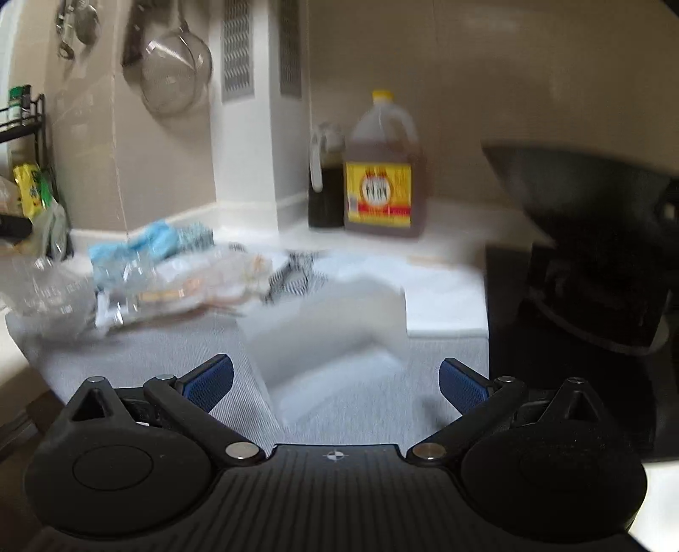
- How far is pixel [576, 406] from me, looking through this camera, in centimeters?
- 7.0 cm.
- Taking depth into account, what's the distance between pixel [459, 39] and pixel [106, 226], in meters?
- 0.739 m.
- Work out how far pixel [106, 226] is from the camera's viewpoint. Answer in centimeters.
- 45.5 cm.
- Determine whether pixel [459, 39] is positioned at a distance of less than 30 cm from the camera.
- No.
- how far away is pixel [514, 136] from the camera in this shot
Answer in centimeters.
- 47.7 cm.
